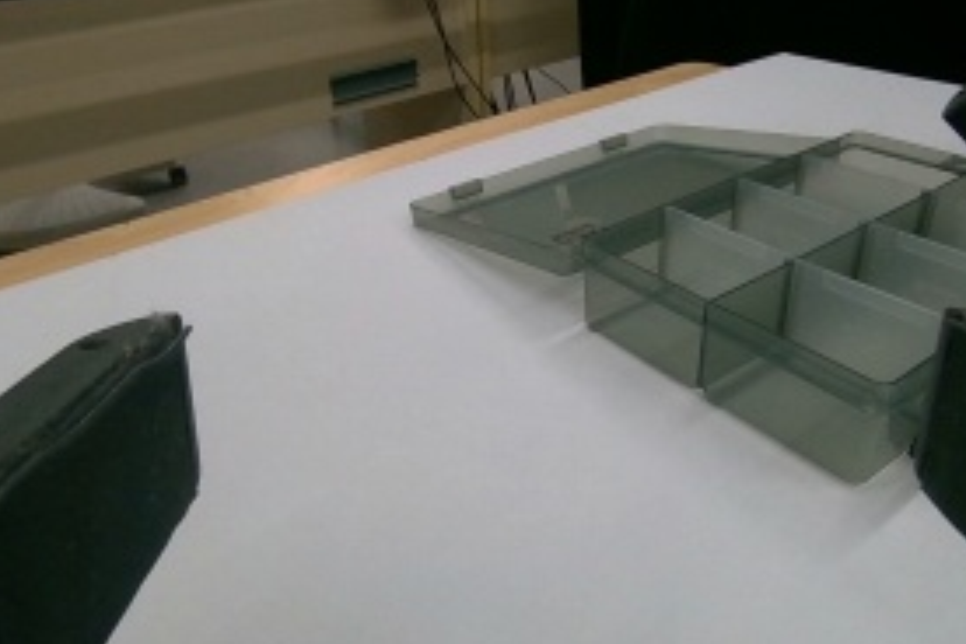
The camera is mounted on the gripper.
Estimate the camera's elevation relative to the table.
The camera is at 17.6 centimetres.
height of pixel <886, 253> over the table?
Its height is 3.3 centimetres.
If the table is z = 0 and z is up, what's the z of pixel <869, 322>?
It's 3.1 centimetres up.
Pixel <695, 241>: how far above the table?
Its height is 3.4 centimetres.
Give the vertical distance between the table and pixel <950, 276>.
Its height is 3.2 centimetres.
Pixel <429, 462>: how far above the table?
Its height is 0.0 centimetres.
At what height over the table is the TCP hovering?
I'd estimate 11.2 centimetres.
